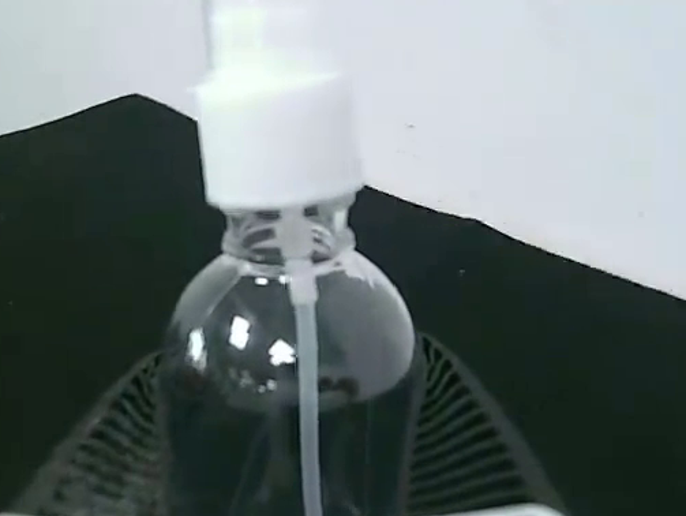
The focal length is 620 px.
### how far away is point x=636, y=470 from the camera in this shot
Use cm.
about 19.9 centimetres

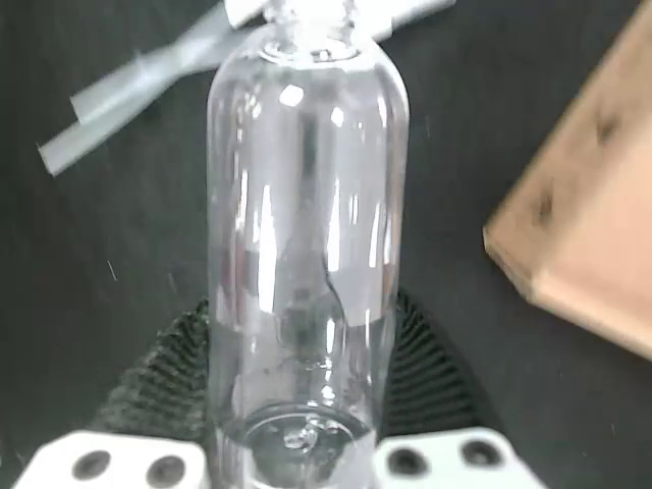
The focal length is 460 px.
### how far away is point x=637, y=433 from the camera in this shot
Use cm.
about 23.0 centimetres

